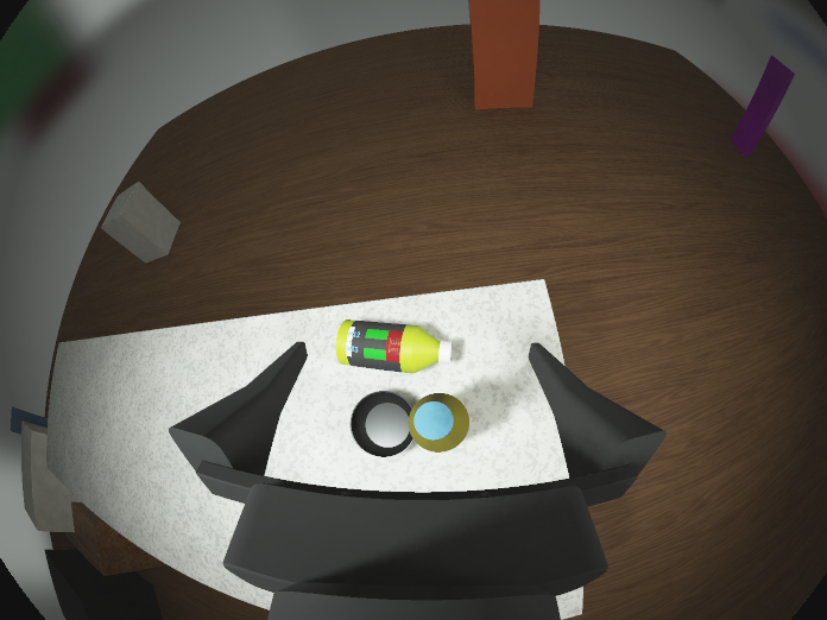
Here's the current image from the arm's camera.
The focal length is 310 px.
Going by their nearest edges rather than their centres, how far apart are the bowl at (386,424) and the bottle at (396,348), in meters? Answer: 0.027 m
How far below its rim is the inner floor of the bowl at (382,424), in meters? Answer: 0.024 m
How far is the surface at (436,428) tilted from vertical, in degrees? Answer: 90 deg
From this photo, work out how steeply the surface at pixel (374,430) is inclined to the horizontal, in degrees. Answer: 0 deg
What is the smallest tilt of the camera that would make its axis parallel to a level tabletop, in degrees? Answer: 65 deg
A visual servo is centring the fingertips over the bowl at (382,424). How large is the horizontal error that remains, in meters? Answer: 0.083 m
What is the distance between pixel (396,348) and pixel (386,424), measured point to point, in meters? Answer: 0.107 m
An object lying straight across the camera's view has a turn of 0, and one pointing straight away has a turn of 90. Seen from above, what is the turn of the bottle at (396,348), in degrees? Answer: 8 deg
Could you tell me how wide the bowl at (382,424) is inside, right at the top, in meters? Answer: 0.083 m
